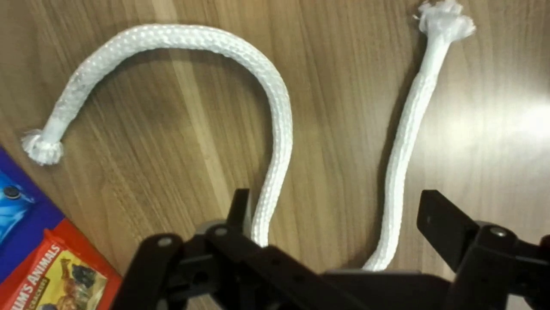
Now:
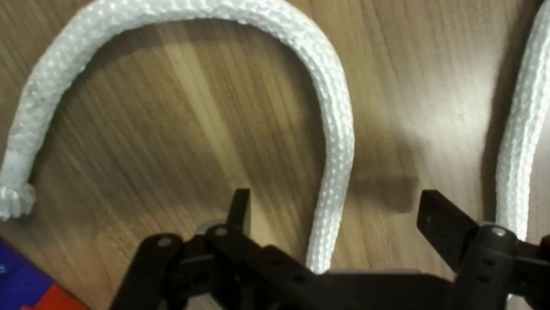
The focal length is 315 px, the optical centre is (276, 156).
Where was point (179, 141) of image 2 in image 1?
[173, 127]
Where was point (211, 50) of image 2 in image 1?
[204, 69]
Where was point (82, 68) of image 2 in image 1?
[113, 68]
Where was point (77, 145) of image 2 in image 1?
[99, 119]
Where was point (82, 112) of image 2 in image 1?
[107, 97]
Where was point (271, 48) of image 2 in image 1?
[244, 73]
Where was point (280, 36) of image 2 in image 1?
[249, 69]
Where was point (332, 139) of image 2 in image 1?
[277, 140]
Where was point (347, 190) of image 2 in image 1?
[285, 176]
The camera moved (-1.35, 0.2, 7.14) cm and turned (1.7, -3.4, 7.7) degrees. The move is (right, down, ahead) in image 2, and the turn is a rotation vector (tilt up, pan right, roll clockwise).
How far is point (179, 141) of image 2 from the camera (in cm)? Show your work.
Same point in image 1: (173, 127)
Lens distortion: small
Without the rotation = (173, 127) rotated by (-1.7, 3.4, -7.7) degrees = (191, 149)
Parallax in x = 191 - 179 = 12 px
Pixels from centre = 191 - 276 = -85 px
Depth = (focal length × move right - pixels from centre × move ahead) / parallax = (315 × (-1.35) - (-85) × 7.14) / 12 = (-425.25 - (-606.9)) / 12 = 181.65 / 12 = 15.1 cm
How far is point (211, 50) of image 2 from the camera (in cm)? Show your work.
Same point in image 1: (204, 69)
Lens distortion: small
Without the rotation = (204, 69) rotated by (-1.7, 3.4, -7.7) degrees = (214, 89)
Parallax in y = 89 - 50 = 39 px
Pixels from centre = 89 - 156 = -67 px
Depth = (focal length × move down - pixels from centre × move ahead) / parallax = (315 × 0.2 - (-67) × 7.14) / 39 = (63 - (-478.38)) / 39 = 541.38 / 39 = 13.9 cm
